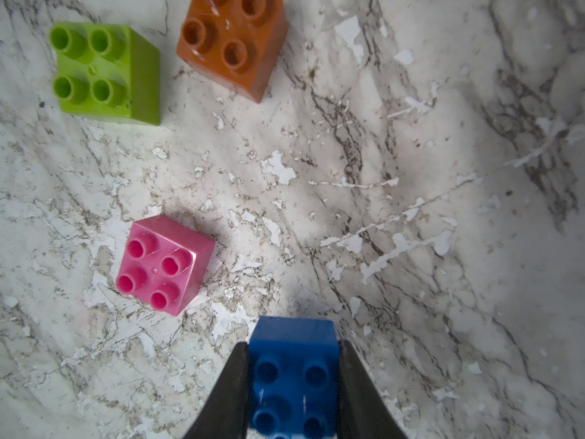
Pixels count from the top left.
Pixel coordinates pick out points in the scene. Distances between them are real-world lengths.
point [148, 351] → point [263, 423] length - 10.8 centimeters.
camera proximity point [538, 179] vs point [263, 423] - Point [263, 423].
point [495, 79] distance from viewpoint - 10.2 centimeters.
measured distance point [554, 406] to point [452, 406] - 4.7 centimeters.
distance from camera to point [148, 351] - 13.7 centimeters.
